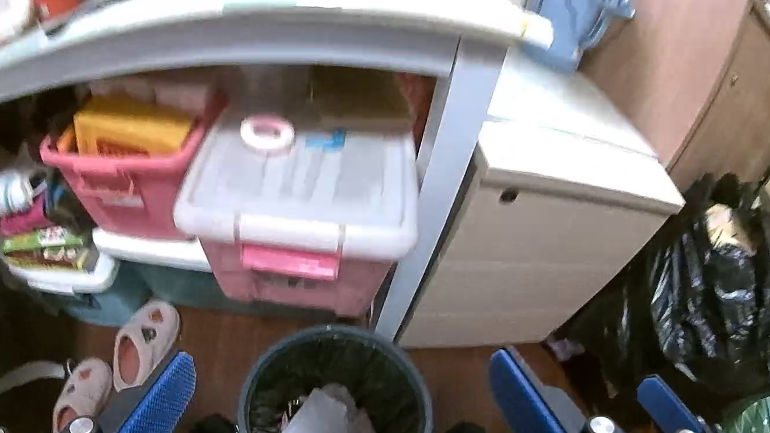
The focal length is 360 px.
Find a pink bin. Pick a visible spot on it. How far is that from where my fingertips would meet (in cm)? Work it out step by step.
Where the fingertips would meet: pixel (340, 343), depth ≈ 13.1 cm
Pink bin: pixel (308, 223), depth ≈ 35.5 cm
Forward = object depth - fingertip depth = 35.5 - 13.1 = 22.4 cm
Right of the fingertips ≈ -3.1 cm
Down from the fingertips ≈ -6.1 cm
Distance = √(forward² + right² + down²) = √(22.4² + (-3.1)² + (-6.1)²) = 23.4 cm
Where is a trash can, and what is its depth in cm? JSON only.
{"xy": [380, 376], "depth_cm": 56.7}
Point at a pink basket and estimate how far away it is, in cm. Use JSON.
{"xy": [127, 194], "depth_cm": 43.0}
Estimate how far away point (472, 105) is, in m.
0.331
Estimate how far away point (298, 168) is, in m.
0.403
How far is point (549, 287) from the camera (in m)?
0.588
